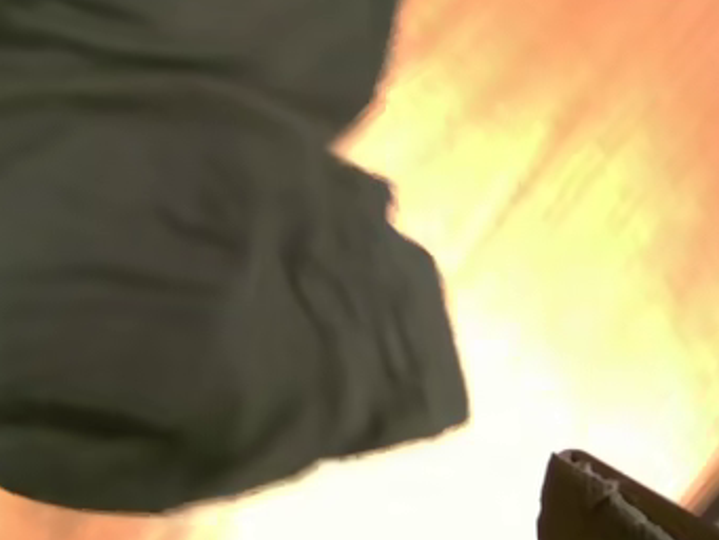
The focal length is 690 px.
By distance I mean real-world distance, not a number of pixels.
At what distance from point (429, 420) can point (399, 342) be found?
4.2 centimetres

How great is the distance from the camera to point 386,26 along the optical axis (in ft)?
1.145

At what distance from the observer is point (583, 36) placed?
0.380 m

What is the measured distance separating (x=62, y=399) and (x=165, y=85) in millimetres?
157

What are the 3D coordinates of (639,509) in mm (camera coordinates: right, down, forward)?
(30, 26, 81)

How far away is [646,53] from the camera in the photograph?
0.391 m

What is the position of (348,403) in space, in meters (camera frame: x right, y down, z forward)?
(-0.007, 0.066, 0.346)

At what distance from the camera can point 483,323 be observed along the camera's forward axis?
0.366 meters

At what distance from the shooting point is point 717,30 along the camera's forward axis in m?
0.403

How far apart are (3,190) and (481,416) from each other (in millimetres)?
261

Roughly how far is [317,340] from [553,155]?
15.8 centimetres

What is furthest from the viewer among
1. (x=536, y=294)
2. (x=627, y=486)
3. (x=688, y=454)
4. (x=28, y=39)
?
(x=688, y=454)

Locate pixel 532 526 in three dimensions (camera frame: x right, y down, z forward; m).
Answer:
(0.086, 0.131, 0.376)

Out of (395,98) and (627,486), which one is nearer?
(627,486)

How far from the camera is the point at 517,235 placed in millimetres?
371

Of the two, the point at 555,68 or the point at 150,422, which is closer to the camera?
the point at 150,422

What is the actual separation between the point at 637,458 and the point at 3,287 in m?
0.335

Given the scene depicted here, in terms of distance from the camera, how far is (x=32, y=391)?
0.302 meters

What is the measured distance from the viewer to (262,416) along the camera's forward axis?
334mm

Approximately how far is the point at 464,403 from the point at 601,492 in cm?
28.1

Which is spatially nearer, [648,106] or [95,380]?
[95,380]

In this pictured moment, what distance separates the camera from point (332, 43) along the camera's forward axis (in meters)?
0.341

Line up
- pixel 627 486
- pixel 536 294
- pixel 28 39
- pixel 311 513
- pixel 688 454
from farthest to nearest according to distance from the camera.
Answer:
pixel 688 454
pixel 536 294
pixel 311 513
pixel 28 39
pixel 627 486
